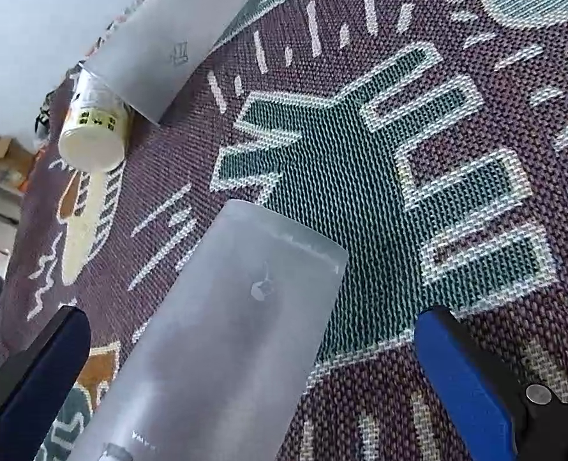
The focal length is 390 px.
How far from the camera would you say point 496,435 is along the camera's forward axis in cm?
6.7

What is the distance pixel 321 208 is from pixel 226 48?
0.606 feet

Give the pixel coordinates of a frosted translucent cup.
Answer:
(205,389)

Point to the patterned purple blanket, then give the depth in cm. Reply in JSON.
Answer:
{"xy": [530, 155], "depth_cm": 12.7}

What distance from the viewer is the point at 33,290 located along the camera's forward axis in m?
0.358

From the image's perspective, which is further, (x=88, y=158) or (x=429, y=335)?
(x=88, y=158)

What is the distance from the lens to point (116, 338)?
0.246m

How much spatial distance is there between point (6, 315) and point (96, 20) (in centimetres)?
172.8

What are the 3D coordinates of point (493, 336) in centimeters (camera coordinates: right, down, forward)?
(7.1, 3.7, 11.6)

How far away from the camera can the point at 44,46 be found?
5.196 feet

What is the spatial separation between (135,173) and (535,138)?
28.7 cm

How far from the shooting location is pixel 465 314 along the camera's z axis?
125mm

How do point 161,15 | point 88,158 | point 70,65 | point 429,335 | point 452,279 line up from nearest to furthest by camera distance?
point 429,335, point 452,279, point 161,15, point 88,158, point 70,65

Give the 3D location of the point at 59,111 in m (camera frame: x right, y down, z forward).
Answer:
(-0.323, -0.169, 0.483)

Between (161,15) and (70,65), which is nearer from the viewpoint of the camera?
(161,15)

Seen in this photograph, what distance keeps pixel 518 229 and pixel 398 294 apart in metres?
0.052

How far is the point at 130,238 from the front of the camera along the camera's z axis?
278 millimetres

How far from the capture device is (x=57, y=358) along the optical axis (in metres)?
0.087

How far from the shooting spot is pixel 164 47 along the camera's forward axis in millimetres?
259
